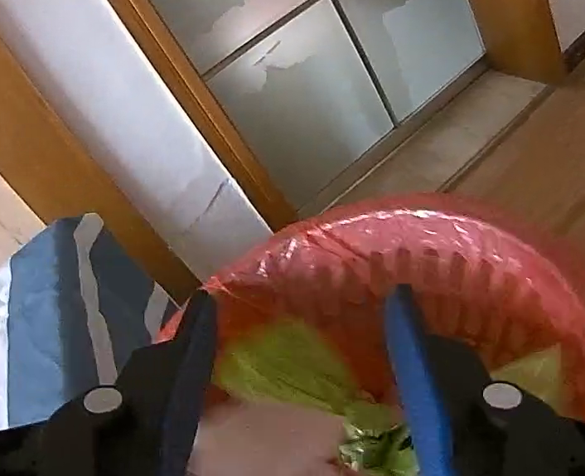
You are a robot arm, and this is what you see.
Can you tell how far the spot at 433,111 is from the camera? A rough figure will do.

1.59 m

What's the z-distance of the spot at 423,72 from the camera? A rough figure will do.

1.52 m

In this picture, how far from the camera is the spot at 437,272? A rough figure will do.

0.32 m

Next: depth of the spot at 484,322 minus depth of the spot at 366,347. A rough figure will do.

-0.06 m

